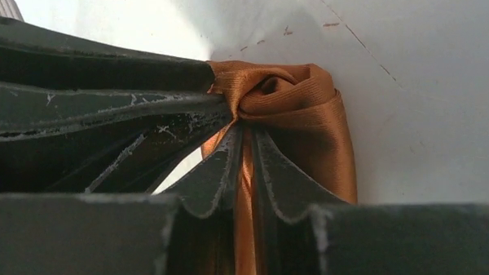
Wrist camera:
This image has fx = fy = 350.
To bring the tool in line with the cloth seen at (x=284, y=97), nudge it right.
